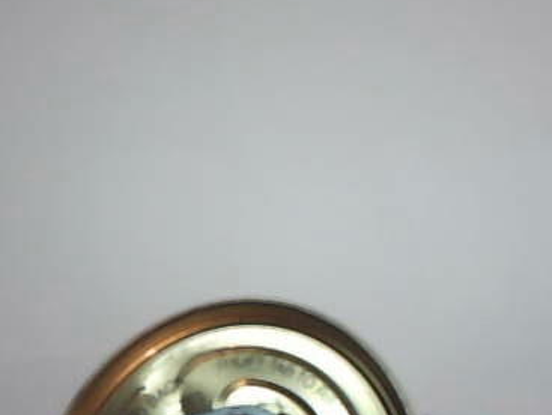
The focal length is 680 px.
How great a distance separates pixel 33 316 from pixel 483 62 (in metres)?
0.147

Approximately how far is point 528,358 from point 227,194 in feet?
0.290

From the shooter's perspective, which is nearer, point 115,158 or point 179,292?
point 179,292

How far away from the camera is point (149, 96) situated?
212 mm

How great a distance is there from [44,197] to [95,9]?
0.074 m

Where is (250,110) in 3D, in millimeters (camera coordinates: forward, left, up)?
(206, 8, 29)

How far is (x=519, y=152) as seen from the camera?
18.9 centimetres

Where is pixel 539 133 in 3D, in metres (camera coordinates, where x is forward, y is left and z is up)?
(0.192, -0.074, 0.021)

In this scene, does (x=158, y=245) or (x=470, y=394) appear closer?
(x=470, y=394)

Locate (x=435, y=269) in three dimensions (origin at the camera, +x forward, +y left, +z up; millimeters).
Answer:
(174, -41, -16)

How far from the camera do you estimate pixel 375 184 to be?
0.188m

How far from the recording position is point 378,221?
182 mm

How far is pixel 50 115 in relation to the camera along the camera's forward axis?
212 mm

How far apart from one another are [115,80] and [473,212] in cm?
11.7

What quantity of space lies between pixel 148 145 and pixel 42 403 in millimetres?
77

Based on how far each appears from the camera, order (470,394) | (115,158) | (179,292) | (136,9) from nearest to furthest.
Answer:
(470,394)
(179,292)
(115,158)
(136,9)

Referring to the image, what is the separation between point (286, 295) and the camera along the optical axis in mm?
174

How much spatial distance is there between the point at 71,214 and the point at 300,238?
0.065 metres

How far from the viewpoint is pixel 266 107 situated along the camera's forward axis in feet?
0.675

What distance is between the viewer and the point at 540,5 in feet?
0.709

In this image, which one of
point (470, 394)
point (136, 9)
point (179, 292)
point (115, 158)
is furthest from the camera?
point (136, 9)

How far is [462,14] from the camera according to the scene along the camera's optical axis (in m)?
0.217

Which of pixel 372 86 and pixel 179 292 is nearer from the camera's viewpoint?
pixel 179 292
